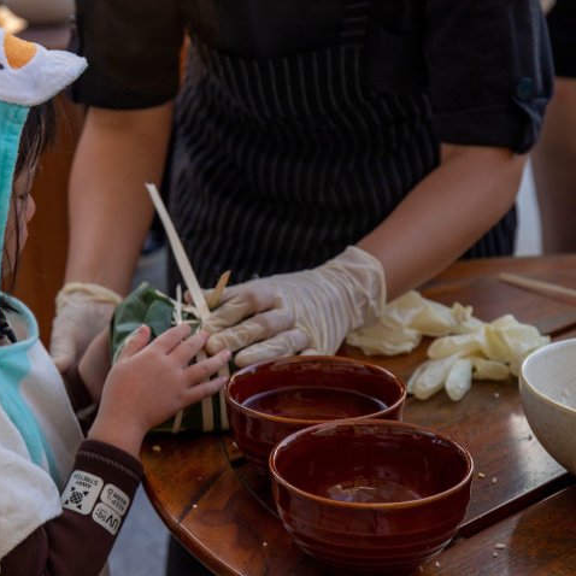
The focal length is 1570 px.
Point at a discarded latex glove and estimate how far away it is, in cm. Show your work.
Location: (452, 345)
Edge pixels: (353, 333), (546, 342)
Size in the image = √((546 - 353)² + (342 - 333)²) = 193 px
Real size ≈ 17.9 cm
Distance from the camera = focal length × real size / size in the image = 1570 × 17.9 / 193 = 145.6 cm
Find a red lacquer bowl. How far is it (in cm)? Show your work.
Location: (304, 399)
Edge pixels: (229, 413), (398, 380)
Size in the image = √((398 - 229)² + (413 - 380)²) = 172 px
Real size ≈ 14.5 cm
Distance from the camera = focal length × real size / size in the image = 1570 × 14.5 / 172 = 132.4 cm
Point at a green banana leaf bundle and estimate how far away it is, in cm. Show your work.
Location: (160, 323)
Edge pixels: (131, 293), (206, 432)
Size in the image = √((206 - 131)² + (432 - 293)²) = 158 px
Real size ≈ 14.3 cm
Distance from the camera = focal length × real size / size in the image = 1570 × 14.3 / 158 = 142.1 cm
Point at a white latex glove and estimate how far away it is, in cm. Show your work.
Location: (298, 310)
Edge pixels: (209, 341), (385, 281)
Size in the image = √((385 - 209)² + (341 - 281)²) = 186 px
Real size ≈ 17.4 cm
Distance from the camera = focal length × real size / size in the image = 1570 × 17.4 / 186 = 146.9 cm
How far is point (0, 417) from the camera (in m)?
1.29
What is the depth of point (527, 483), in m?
1.27
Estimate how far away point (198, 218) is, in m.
1.80
